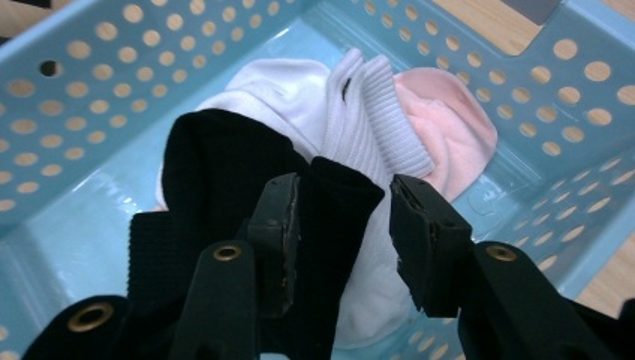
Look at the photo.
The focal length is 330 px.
Question: If I'm looking through this camera, how far away is the point at (x=89, y=177)?
Answer: About 20.2 cm

Question: how far away is the point at (x=35, y=96) from the camera in this shot
Answer: About 15.1 cm

Question: What distance is the point at (x=36, y=327) from the camera at?
Answer: About 17.5 cm

Question: What is the distance between the pink sock at (x=450, y=128) and the basket at (x=113, y=68), measured point to point?
Answer: About 18.2 cm

Question: Checking: how far is the black sock at (x=217, y=173) from my camera right now?
Answer: About 17.3 cm

